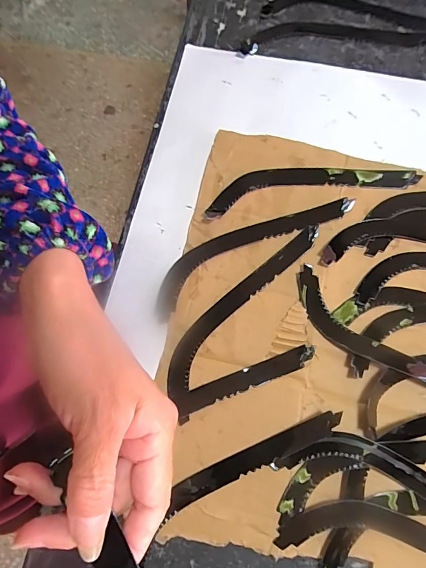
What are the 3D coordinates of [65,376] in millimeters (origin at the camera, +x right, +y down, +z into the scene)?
(-66, 43, 166)

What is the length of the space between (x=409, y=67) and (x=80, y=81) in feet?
4.71

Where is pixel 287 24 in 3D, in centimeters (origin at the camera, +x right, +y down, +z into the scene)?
(8.9, -30.1, 46.2)

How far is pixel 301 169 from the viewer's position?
38.0 centimetres

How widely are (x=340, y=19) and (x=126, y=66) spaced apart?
133.1 cm

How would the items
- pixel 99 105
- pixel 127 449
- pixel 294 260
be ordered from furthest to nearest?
pixel 99 105 → pixel 294 260 → pixel 127 449

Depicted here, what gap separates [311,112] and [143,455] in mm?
381

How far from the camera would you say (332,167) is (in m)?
0.38

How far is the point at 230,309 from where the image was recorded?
33.5cm

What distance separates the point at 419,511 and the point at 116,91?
164.8 cm

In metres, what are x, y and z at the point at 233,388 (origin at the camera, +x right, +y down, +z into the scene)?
(0.018, 0.091, 0.309)

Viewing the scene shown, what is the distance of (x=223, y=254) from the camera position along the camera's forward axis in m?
0.35

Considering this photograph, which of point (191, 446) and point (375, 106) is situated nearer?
point (191, 446)

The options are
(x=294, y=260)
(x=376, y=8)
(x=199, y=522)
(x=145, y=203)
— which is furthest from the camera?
(x=376, y=8)

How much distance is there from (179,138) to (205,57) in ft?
0.37

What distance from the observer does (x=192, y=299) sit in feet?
1.12

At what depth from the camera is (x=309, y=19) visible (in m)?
0.47

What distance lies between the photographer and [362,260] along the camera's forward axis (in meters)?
0.35

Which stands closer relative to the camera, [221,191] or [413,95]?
[221,191]

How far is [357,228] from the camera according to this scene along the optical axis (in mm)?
357

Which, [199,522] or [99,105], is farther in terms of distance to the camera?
[99,105]

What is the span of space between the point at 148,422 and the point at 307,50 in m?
0.45

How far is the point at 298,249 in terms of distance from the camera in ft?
1.16
